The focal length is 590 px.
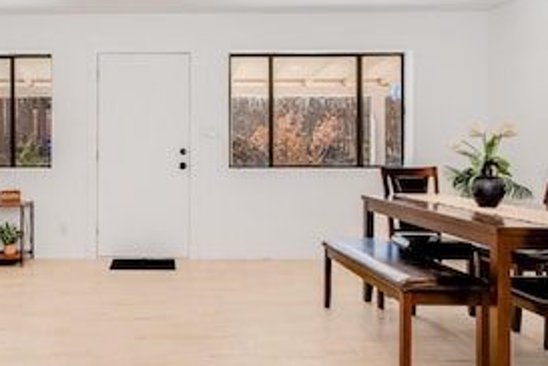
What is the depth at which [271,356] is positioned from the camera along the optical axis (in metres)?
3.10

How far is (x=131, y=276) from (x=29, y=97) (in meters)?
2.11

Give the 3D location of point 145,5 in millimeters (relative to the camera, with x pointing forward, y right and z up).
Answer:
(5160, -1178, 1619)

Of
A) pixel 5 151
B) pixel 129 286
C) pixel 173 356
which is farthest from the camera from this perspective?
pixel 5 151

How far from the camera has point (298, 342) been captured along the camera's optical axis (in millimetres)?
3359

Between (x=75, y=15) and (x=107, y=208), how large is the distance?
6.25 feet

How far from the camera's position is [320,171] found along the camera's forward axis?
19.3ft

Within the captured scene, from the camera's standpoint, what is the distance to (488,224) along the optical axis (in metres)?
2.86

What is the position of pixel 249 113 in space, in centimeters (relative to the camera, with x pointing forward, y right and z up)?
(587, -27, 69)

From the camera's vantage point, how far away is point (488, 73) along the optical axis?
6122 millimetres

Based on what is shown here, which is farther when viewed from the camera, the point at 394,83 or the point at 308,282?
the point at 394,83

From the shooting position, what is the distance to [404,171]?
4.62m

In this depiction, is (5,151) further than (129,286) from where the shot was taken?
Yes

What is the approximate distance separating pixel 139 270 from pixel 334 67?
2763mm

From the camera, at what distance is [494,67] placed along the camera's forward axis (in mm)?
6025

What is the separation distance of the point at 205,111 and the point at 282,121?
0.77 meters

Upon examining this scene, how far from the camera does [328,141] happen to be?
6.03m

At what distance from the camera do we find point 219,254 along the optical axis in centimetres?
574

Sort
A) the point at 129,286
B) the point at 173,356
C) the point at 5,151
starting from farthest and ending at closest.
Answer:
1. the point at 5,151
2. the point at 129,286
3. the point at 173,356

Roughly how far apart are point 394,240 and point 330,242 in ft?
2.02

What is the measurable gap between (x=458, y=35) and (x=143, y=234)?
11.7 ft

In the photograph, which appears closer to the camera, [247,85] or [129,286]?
[129,286]

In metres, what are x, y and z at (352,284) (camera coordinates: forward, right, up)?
(4.90, 0.56, -0.79)
